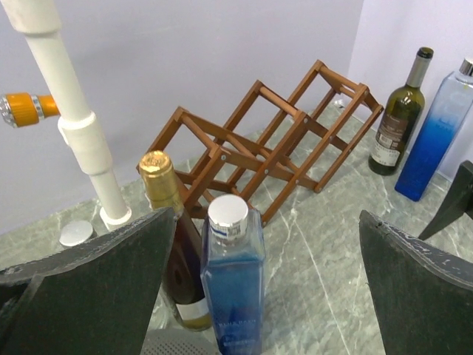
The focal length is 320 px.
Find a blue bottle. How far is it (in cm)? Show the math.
Location: (233, 258)
Endpoints: (201, 274), (263, 275)
Span in the image = √((263 − 201)² + (275 − 274)²) = 62 px
Real span ≈ 5.7 cm
Depth = focal length × real span / span in the image = 320 × 5.7 / 62 = 29.4 cm
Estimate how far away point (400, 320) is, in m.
0.098
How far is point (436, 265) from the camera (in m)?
0.084
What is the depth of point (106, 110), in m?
0.590
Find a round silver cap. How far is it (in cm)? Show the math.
Location: (228, 210)
Endpoints: (228, 194), (228, 239)
Span in the image = 239 − 194 = 45 px
Real span ≈ 3.9 cm
Depth = focal length × real span / span in the image = 320 × 3.9 / 45 = 27.7 cm
